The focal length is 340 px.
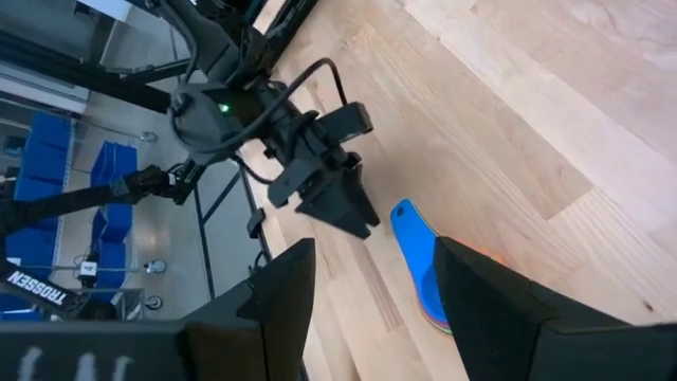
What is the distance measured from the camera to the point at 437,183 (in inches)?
15.65

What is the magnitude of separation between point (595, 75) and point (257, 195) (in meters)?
0.54

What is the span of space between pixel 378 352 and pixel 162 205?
3.52 m

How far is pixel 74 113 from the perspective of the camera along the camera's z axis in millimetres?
3853

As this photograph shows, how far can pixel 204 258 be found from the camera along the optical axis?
2.58 metres

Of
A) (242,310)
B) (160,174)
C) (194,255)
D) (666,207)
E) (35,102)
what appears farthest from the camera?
(35,102)

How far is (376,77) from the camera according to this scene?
19.58 inches

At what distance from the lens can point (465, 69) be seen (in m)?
0.40

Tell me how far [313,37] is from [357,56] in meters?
0.14

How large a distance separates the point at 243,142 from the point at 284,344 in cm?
28.0

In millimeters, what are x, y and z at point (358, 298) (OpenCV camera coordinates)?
(24, 138, 447)

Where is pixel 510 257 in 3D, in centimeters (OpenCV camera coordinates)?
(16.5, 6.2, 32.7)

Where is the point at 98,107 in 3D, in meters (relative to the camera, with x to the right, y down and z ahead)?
(-2.991, -1.069, 4.200)

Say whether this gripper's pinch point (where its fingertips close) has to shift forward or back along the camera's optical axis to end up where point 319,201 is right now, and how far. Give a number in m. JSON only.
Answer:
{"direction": "forward", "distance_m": 0.234}

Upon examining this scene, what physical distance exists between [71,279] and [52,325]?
11.735 feet

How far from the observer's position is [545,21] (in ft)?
1.13

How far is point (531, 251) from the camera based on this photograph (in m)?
0.32

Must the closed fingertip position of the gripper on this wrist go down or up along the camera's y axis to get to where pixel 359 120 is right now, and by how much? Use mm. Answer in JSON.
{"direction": "up", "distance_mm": 94}

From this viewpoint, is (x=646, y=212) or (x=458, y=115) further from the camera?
(x=458, y=115)

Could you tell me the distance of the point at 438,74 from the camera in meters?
0.42

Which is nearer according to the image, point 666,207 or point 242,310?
point 242,310

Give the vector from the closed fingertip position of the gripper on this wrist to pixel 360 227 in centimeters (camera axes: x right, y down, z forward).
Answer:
(1.1, 1.6, 24.4)

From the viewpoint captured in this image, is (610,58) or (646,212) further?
(610,58)

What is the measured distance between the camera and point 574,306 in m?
0.06

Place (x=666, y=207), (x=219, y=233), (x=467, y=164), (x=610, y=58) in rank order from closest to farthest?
(x=666, y=207), (x=610, y=58), (x=467, y=164), (x=219, y=233)

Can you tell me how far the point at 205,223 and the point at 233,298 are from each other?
9.288ft

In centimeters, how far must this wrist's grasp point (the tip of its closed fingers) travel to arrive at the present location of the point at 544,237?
26.9
